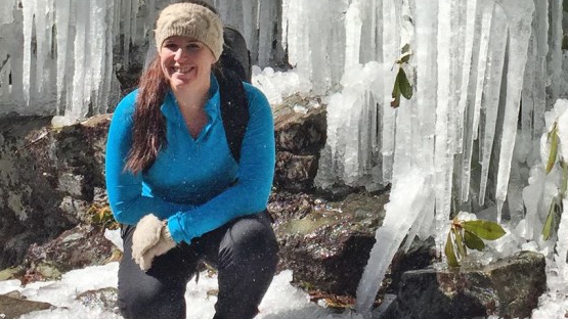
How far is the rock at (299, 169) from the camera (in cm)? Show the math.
Edge pixels: (274, 170), (317, 170)
Real size ≈ 19.5 cm
Apparent size = 317 − 274 = 43 px
Focal length ≈ 800 px
Distance = focal length × real size / apparent size = 800 × 19.5 / 43 = 362.8 cm
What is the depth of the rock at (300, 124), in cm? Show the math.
Edge pixels: (299, 94), (299, 155)
Real size ≈ 28.2 cm
Apparent size = 155 − 94 = 61 px
Distance = focal length × real size / apparent size = 800 × 28.2 / 61 = 369.8 cm
